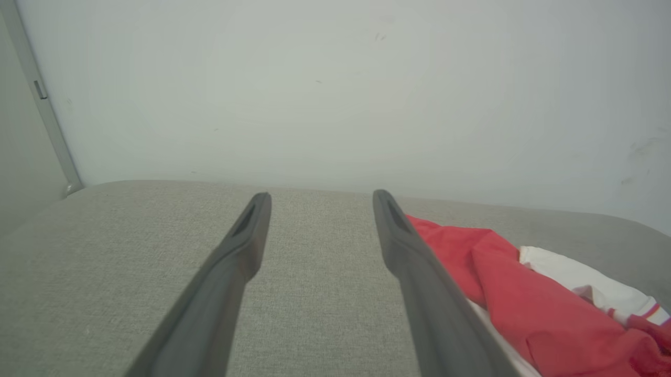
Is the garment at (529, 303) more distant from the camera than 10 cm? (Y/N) Y
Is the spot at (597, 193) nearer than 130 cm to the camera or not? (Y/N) Y
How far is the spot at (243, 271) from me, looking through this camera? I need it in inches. about 2.9 in
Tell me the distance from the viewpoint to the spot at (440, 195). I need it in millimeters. about 640 mm
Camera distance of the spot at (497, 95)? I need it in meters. about 0.534 m
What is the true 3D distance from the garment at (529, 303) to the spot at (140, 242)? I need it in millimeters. about 387 mm
